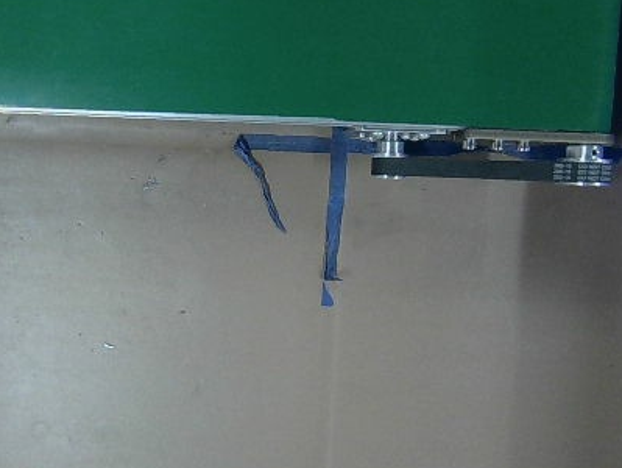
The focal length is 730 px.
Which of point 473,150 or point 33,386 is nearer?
point 473,150

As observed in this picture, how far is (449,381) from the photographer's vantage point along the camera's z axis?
1.548 ft

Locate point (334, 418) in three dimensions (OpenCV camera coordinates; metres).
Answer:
(0.015, 0.119, 0.469)

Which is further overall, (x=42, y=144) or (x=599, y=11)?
(x=42, y=144)

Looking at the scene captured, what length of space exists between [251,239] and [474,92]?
0.160 metres

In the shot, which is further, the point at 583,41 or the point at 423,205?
the point at 423,205

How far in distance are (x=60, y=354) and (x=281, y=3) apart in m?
0.256

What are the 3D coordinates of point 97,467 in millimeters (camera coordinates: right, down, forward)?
(-139, 153, 460)

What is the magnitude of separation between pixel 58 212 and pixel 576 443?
0.363 meters

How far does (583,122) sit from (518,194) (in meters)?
0.082

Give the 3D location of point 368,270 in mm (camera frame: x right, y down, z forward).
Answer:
(36, 23, 464)

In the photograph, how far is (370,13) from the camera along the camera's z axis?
385mm

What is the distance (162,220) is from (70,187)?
6.2cm

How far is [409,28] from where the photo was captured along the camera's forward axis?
387 millimetres

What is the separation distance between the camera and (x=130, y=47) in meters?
0.378

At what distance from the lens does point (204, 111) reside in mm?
382

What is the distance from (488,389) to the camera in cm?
47.4

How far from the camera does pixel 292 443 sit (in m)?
0.468

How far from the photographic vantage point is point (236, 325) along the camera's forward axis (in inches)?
18.14

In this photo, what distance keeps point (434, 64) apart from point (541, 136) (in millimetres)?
67

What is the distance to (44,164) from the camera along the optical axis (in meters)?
0.447
